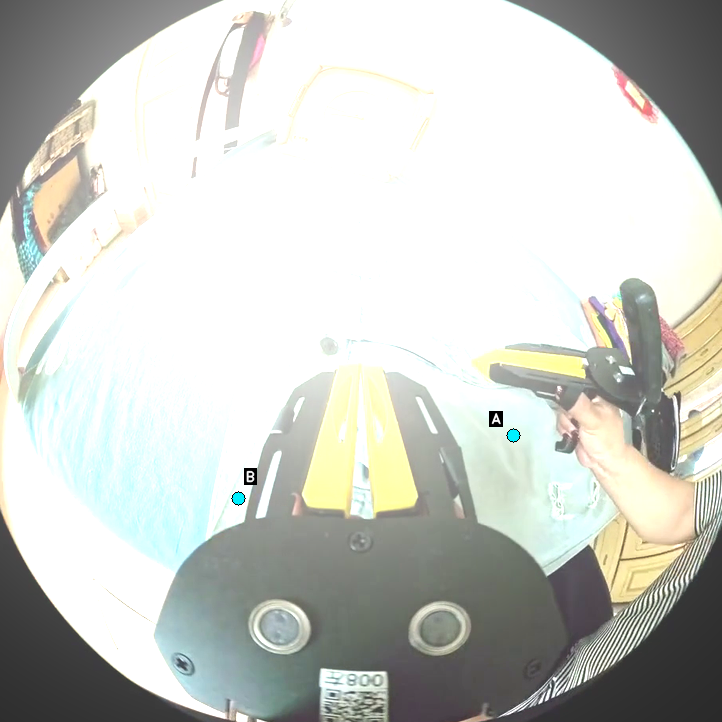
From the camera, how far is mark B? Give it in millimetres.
Approximately 140 mm.
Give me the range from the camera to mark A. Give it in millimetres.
Approximately 239 mm.
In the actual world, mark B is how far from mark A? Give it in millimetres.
Approximately 314 mm.
